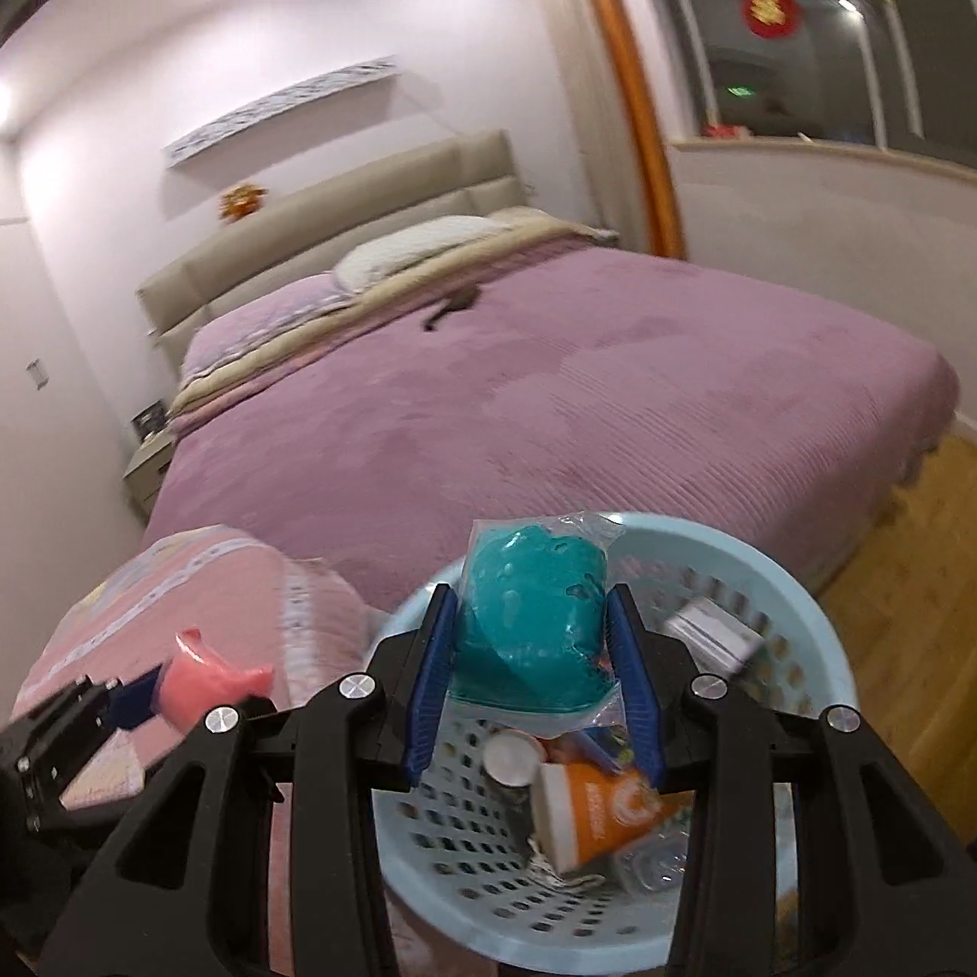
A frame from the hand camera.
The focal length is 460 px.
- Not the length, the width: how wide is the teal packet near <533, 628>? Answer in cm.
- Roughly 4 cm.
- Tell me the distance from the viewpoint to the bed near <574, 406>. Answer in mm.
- Roughly 736 mm.
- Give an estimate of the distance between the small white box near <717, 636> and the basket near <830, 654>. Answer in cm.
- Roughly 8 cm.
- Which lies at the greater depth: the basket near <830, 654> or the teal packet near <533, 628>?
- The basket.
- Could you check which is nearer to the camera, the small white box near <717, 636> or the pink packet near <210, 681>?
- The pink packet.
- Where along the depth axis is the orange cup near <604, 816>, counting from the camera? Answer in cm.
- Roughly 27 cm.
